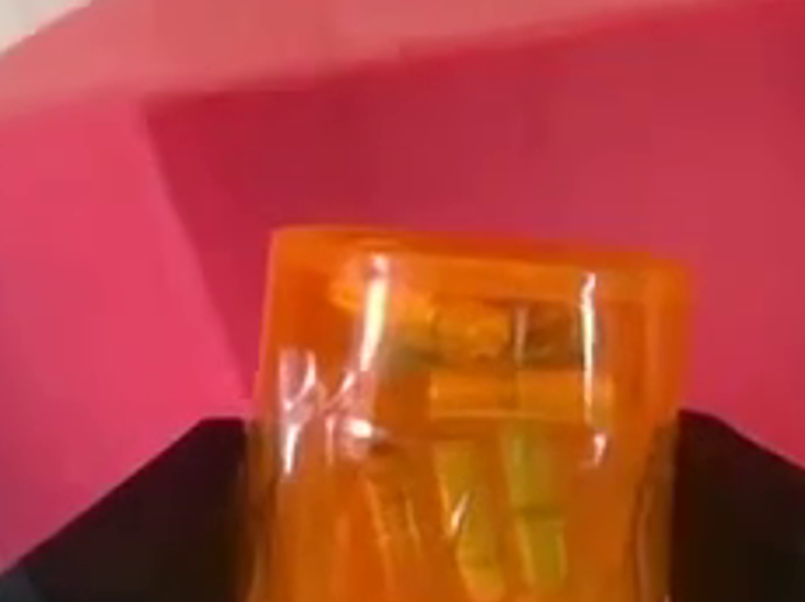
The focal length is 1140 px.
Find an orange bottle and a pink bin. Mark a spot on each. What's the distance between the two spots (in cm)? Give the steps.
Orange bottle: at (460, 519), depth ≈ 9.0 cm
Pink bin: at (407, 99), depth ≈ 16.3 cm
Gap across the image ≈ 4.4 cm
Depth gap = 16.3 − 9.0 = 7.3 cm
Total distance = √(gap across the image² + depth gap²) = √(4.4² + 7.3²) = 8.5 cm
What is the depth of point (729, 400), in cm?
18.5
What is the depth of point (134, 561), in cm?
7.5
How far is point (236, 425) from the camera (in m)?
0.101
